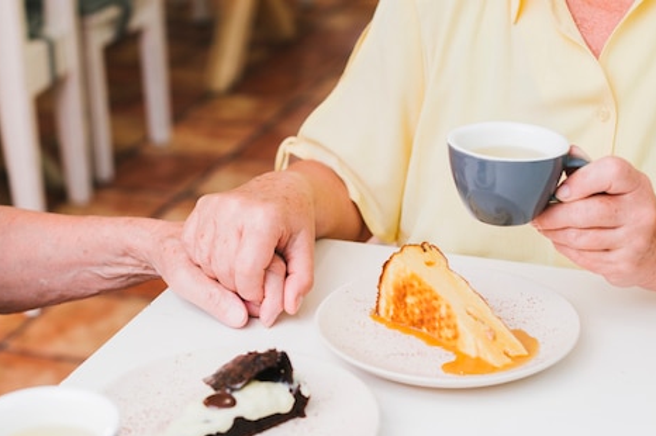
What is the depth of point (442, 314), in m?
1.017
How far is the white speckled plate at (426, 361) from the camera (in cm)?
103.2
